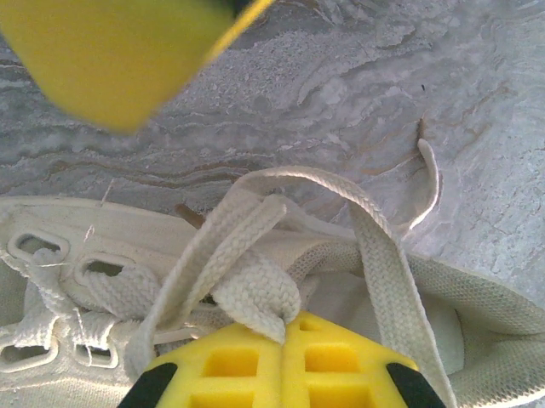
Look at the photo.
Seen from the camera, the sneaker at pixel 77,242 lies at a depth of 120 millimeters.
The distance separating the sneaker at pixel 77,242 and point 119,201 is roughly 70 millimeters.
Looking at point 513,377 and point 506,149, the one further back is point 506,149.
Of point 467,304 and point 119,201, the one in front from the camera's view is point 467,304.
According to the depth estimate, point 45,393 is 111 millimeters from the camera.
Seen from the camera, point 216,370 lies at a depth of 70 millimeters.
